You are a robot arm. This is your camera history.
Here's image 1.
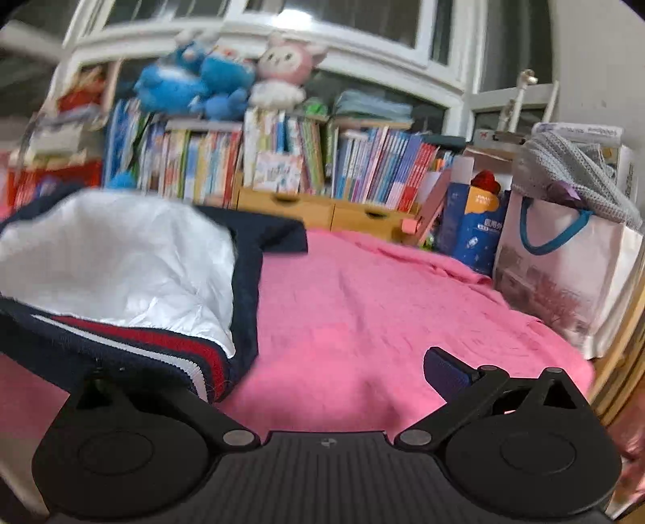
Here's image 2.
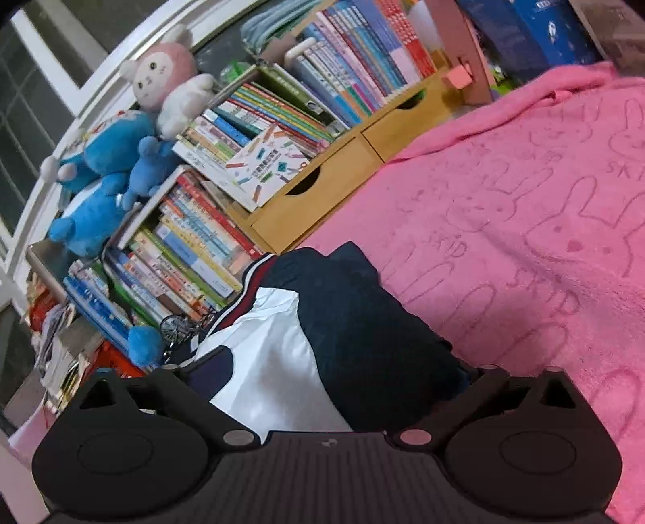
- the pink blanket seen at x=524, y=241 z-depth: 154 mm
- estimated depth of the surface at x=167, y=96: 448 mm
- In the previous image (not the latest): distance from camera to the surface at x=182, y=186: 676 mm
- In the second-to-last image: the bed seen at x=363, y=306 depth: 358 mm
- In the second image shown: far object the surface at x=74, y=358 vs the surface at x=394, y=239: the surface at x=74, y=358
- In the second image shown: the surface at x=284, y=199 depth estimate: 468 mm
